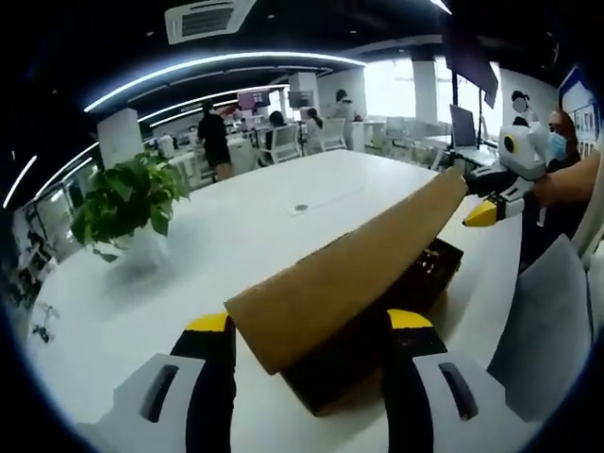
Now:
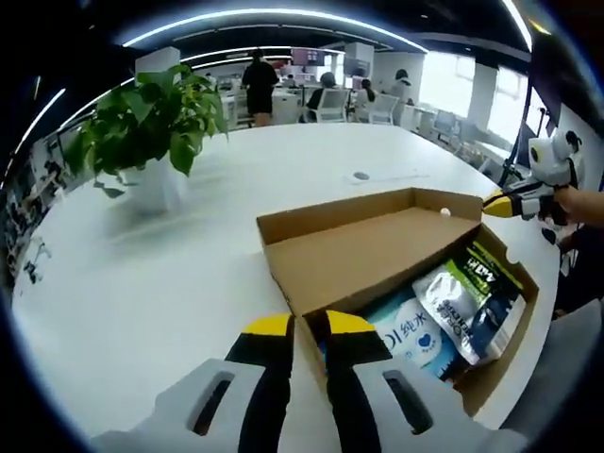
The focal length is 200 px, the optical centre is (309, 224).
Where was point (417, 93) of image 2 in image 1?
[364, 108]
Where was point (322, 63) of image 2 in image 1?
[268, 102]
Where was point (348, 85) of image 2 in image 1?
[297, 117]
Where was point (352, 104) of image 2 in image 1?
[305, 135]
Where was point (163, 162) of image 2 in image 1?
[147, 229]
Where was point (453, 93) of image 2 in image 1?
[397, 97]
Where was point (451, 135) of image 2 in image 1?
[404, 138]
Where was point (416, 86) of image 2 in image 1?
[362, 100]
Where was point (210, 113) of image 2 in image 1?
[173, 184]
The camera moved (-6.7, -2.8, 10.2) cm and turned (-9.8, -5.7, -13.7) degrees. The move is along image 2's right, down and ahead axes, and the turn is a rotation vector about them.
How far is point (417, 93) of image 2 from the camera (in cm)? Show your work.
Same point in image 1: (364, 108)
Lens distortion: too large to triangulate
Depth ~ 398.0 cm
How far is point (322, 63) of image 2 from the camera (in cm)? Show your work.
Same point in image 1: (268, 102)
Lens distortion: too large to triangulate
Depth ~ 253.3 cm
